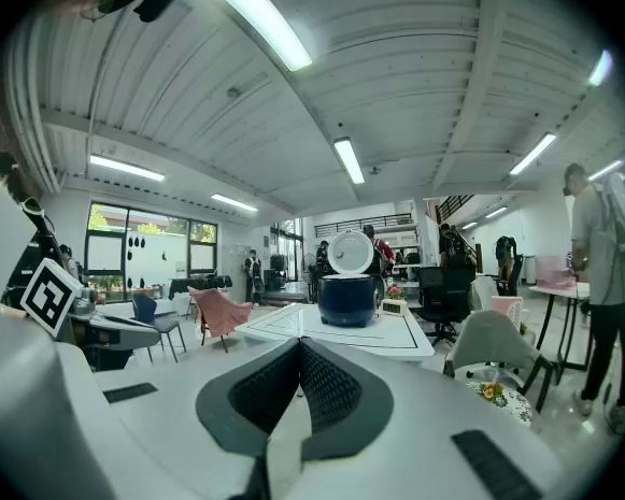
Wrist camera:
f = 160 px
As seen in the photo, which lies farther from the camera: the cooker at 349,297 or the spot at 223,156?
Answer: the spot at 223,156
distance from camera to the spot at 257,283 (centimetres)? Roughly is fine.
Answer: 465 centimetres
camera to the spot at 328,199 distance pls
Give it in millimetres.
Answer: 4318 millimetres
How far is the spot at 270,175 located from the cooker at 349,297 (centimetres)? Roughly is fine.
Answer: 305 centimetres
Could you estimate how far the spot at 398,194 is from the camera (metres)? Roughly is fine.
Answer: 3.78 metres
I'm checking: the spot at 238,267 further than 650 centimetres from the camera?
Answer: nope
